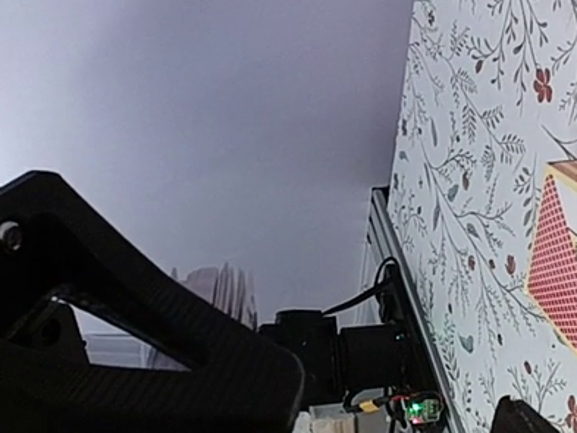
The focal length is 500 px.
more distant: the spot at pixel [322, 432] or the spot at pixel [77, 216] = spot at pixel [322, 432]
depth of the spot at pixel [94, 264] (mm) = 93
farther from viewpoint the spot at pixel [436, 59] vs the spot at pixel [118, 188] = spot at pixel [118, 188]
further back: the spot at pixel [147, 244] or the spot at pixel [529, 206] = spot at pixel [147, 244]
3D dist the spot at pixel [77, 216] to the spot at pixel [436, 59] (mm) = 336
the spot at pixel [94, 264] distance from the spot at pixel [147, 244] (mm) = 575
